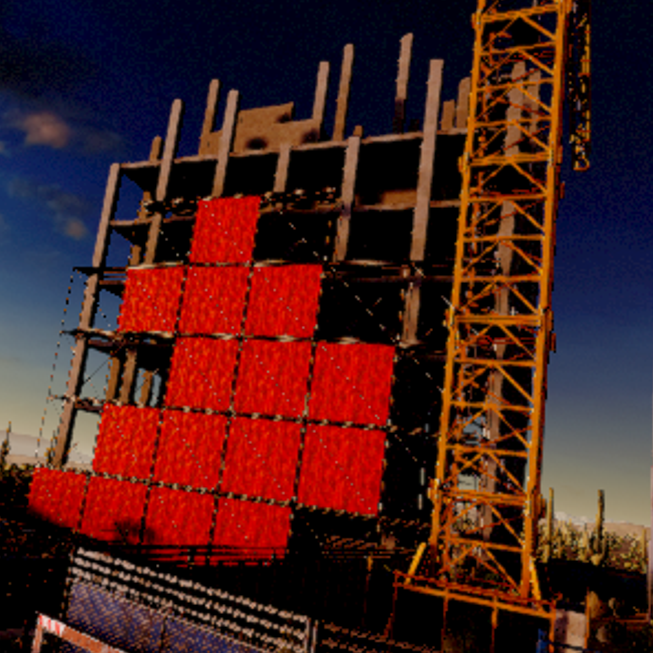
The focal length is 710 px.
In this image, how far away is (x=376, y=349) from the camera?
111ft

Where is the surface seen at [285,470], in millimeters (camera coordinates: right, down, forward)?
(-2136, 6868, 33565)

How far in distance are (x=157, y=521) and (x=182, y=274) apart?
13394 millimetres

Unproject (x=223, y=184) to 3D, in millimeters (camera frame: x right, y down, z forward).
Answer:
(-6332, -8470, 41838)

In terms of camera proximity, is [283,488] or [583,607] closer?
[583,607]

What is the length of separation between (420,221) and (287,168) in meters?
8.52

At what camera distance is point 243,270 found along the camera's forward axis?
3735cm

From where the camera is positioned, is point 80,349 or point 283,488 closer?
point 283,488

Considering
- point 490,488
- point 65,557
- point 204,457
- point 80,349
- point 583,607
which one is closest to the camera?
point 583,607

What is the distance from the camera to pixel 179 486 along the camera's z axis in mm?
35052

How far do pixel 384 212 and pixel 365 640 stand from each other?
27.2m

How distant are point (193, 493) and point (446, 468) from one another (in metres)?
17.0

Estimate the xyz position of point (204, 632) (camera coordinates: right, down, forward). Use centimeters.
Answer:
(-131, 321, 720)

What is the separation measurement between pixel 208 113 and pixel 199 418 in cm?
2345

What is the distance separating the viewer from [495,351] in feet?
109

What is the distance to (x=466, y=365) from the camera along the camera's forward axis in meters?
22.7

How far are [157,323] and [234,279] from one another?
5050 mm

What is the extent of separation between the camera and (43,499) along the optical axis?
3727 centimetres

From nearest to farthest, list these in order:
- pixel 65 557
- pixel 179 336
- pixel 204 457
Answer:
pixel 65 557 → pixel 204 457 → pixel 179 336

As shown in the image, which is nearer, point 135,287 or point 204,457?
point 204,457

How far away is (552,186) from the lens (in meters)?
22.0

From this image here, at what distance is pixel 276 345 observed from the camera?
35521 millimetres

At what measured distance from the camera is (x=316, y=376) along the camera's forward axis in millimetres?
34424
